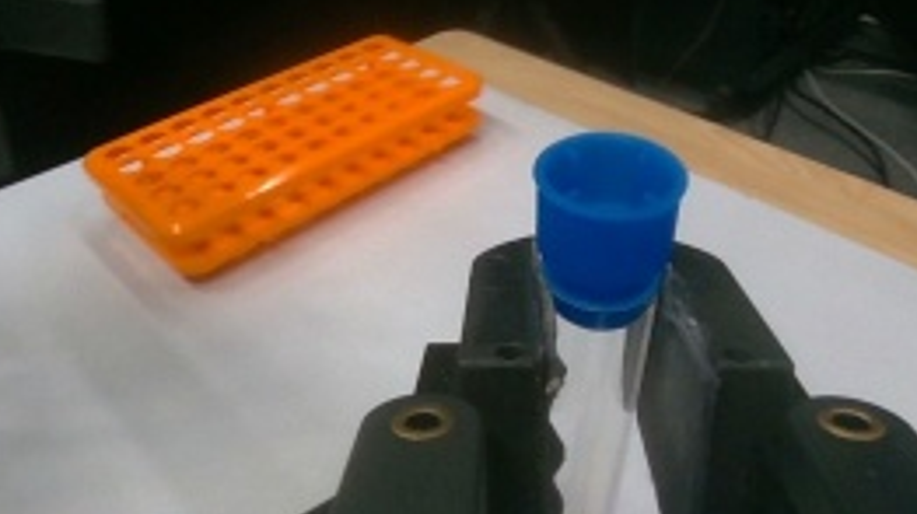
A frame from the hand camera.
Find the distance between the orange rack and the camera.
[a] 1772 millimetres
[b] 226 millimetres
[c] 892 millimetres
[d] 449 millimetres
[d]
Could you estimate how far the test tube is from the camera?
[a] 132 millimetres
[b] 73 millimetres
[b]
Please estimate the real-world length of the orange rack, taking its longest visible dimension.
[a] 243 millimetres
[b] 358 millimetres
[a]
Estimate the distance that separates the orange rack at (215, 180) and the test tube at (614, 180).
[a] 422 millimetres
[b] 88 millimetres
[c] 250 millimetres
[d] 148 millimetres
[a]
